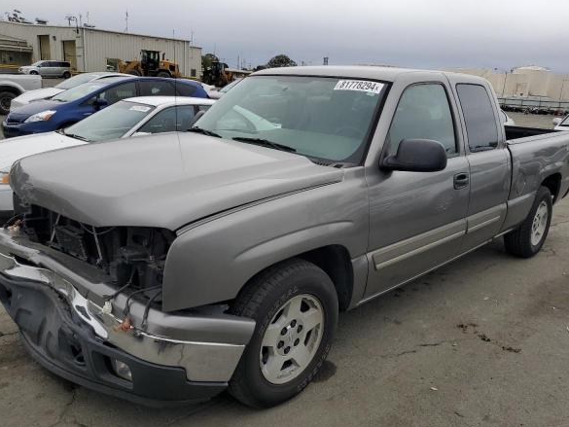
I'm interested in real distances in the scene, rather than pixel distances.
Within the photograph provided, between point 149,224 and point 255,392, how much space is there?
106 centimetres

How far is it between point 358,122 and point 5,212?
12.5ft

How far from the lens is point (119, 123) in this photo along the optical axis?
648 centimetres

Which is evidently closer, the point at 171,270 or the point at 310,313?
the point at 171,270

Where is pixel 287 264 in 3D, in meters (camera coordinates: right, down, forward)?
(0.02, 0.26, 2.72)

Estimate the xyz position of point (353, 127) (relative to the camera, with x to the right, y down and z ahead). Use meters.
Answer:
(0.44, -0.54, 3.31)

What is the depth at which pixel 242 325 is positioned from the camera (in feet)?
7.96

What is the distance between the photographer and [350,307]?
3267mm

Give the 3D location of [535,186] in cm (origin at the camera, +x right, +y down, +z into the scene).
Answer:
(248, -27, 513)

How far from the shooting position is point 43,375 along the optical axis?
3.07m

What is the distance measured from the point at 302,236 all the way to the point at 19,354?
6.56 ft

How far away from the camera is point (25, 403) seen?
2.81 metres

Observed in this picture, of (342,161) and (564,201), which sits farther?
(564,201)

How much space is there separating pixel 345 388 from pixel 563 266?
3.58m

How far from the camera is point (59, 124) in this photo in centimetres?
845

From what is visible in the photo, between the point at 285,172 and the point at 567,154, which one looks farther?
the point at 567,154

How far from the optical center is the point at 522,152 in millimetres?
4794

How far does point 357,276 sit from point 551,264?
340cm

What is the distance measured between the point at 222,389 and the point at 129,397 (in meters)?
0.43

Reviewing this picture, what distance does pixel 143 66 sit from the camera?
32.0 meters

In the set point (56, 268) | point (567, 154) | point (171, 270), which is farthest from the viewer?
point (567, 154)

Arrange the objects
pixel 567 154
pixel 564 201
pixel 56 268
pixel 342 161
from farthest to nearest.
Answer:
pixel 564 201 → pixel 567 154 → pixel 342 161 → pixel 56 268

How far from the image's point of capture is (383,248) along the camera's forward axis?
330cm
